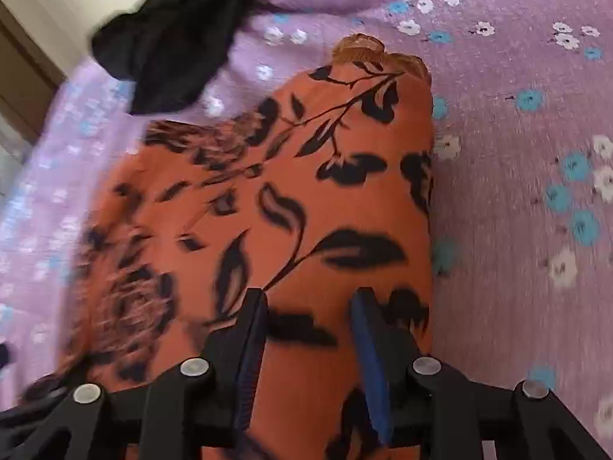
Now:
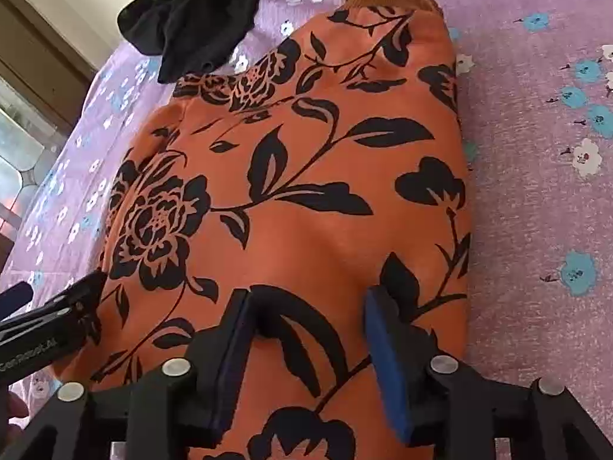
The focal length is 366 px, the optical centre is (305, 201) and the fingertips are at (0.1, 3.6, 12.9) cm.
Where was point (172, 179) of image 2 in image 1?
[142, 267]
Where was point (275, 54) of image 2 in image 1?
[253, 113]
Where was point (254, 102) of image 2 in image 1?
[224, 162]
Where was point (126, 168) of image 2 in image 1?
[96, 234]
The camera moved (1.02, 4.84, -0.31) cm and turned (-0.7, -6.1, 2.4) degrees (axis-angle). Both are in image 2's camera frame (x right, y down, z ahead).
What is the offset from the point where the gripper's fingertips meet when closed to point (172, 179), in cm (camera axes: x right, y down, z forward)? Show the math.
Same point in image 1: (142, 267)
Lens distortion: significant, but it mostly cancels in the depth
With the camera's turn undone = (142, 267) rotated by (0.7, 6.1, -2.4) degrees = (190, 266)
Shift in y = 266 - 179 = 87 px
Pixels from centre = 266 - 201 = 65 px
Depth = (focal length * move down - pixels from centre * move ahead) / shift = (366 * 4.84 - 65 * (-0.31)) / 87 = (1771.44 - (-20.15)) / 87 = 1791.59 / 87 = 20.6 cm
Right of the camera: about -7.9 cm
Down from the camera: about -1.3 cm
Offset = (right, down, depth) - fingertips = (-7.9, -1.3, 20.6) - (0.1, 3.6, 12.9) = (-8.0, -4.9, 7.7) cm
Between the fingers? no
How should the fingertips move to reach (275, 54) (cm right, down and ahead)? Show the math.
Same point in image 1: (253, 113)
Lens distortion: too large to triangulate
Estimated depth: about 23.0 cm
Right of the camera: about -2.0 cm
Down from the camera: about -9.8 cm
Offset = (right, down, depth) - fingertips = (-2.0, -9.8, 23.0) - (0.1, 3.6, 12.9) = (-2.1, -13.4, 10.1) cm
Between the fingers? no
